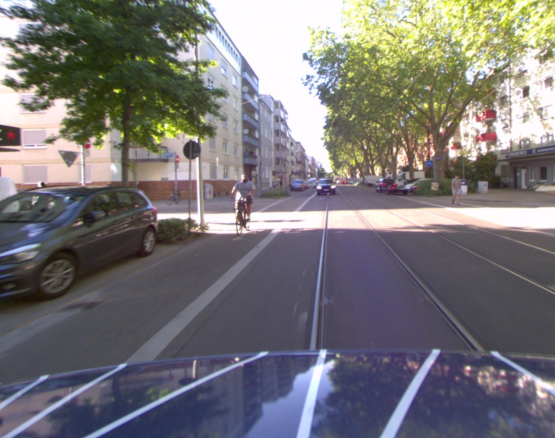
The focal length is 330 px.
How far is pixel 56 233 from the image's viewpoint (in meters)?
5.61

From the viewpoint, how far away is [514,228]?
10.0 metres

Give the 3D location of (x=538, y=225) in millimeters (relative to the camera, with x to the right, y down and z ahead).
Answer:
(9244, 256, 10667)

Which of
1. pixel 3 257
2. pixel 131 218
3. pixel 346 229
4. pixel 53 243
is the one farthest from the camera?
pixel 346 229

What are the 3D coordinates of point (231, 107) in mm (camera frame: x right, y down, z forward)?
(-4801, -12405, 36842)

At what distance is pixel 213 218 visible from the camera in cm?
1657

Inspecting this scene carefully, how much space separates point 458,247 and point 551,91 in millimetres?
31990

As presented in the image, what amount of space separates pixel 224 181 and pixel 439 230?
27229 mm

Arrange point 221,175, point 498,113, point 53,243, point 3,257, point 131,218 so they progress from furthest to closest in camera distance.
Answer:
1. point 498,113
2. point 221,175
3. point 131,218
4. point 53,243
5. point 3,257

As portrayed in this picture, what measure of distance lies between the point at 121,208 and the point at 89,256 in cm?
136

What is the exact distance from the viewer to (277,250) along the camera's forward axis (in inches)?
331

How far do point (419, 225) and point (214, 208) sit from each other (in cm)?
1374

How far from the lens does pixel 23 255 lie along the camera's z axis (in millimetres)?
4965

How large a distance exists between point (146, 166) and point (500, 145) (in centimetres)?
3966

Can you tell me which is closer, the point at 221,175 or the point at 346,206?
the point at 346,206

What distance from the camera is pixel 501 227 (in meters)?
10.4

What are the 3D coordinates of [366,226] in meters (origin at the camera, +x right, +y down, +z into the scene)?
(3.26, 0.25, 11.68)

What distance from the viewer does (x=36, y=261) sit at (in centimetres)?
507

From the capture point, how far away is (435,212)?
592 inches

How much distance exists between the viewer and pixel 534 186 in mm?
30797

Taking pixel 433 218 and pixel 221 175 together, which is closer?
pixel 433 218

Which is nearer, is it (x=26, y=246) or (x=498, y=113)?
(x=26, y=246)

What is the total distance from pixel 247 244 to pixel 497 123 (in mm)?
41967
